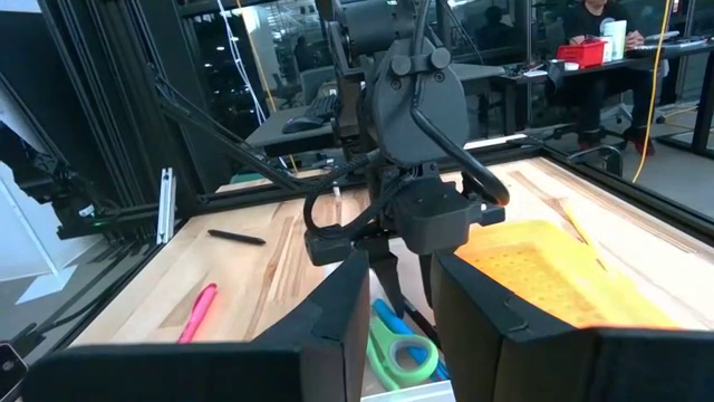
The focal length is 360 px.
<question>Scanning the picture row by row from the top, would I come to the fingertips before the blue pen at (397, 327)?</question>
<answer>Yes.</answer>
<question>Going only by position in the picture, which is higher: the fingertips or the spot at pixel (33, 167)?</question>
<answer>The spot at pixel (33, 167) is higher in the picture.</answer>
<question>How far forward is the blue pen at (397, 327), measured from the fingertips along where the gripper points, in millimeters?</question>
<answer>Along where the gripper points, the separation between its tips and the blue pen at (397, 327) is 172 mm.</answer>
